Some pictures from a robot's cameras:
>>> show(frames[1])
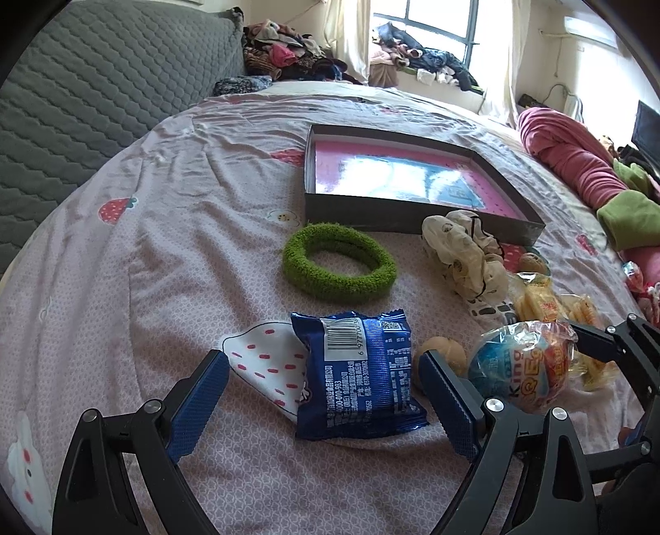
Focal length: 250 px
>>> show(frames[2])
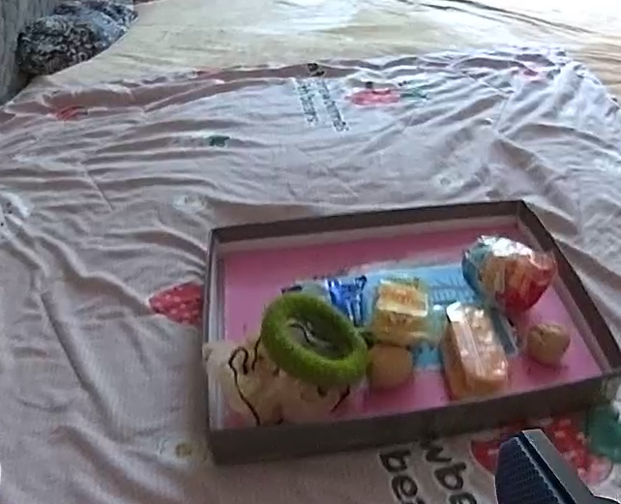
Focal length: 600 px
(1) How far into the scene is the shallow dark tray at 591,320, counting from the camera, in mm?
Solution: 436 millimeters
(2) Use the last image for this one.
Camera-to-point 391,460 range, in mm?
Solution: 374 millimeters
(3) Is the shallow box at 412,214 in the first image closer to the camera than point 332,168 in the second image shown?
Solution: yes
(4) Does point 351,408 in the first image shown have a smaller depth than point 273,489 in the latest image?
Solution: yes
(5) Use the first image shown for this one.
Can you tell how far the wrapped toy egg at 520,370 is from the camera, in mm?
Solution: 94 millimeters
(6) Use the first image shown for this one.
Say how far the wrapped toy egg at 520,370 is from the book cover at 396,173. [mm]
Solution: 288 millimeters
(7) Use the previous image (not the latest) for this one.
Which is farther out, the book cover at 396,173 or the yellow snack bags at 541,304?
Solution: the book cover
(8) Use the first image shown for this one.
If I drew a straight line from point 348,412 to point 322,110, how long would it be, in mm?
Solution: 610 millimeters
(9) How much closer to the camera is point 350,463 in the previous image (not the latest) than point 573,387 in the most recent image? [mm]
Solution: 278 millimeters
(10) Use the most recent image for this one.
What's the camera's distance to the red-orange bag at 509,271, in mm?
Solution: 449 millimeters
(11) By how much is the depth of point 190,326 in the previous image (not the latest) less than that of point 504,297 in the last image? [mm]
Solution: 316 millimeters
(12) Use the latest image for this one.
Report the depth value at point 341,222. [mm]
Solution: 552 millimeters
